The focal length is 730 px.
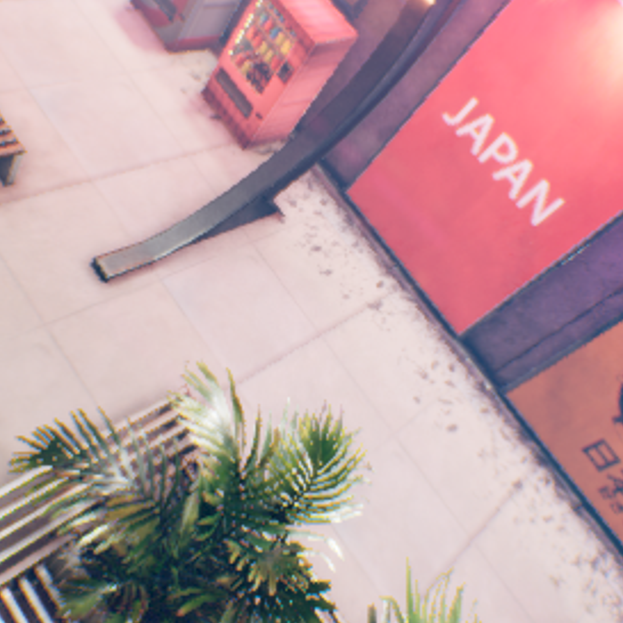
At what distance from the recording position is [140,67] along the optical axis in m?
10.1

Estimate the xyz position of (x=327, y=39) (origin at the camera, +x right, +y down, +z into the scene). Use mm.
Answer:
(191, -3445, 9017)

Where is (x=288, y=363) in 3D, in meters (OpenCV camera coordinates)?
(-0.28, 0.59, 8.72)

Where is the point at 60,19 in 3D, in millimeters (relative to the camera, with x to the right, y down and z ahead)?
(-3464, -4044, 9756)

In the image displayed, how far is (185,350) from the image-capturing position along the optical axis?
8.08 metres

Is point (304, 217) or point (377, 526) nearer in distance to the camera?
point (377, 526)

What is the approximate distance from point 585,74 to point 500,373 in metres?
4.10

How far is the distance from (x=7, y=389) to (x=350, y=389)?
3.97 meters

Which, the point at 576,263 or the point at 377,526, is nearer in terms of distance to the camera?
the point at 377,526

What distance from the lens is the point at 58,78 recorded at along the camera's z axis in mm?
9170

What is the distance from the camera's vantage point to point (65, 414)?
701 cm

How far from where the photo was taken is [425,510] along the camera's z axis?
8661 millimetres

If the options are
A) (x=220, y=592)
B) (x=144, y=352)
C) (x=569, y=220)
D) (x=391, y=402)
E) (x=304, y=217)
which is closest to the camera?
(x=220, y=592)

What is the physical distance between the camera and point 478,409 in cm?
1000

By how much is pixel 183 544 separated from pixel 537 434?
5.89 m

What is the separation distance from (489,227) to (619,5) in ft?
9.58

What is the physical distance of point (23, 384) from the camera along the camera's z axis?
6946 mm

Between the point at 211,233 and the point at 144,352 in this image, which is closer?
the point at 144,352

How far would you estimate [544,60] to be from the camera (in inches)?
317

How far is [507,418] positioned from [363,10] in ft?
19.1

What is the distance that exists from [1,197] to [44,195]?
479mm

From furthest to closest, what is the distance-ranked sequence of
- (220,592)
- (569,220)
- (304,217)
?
(304,217) > (569,220) > (220,592)

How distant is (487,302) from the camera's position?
31.7ft
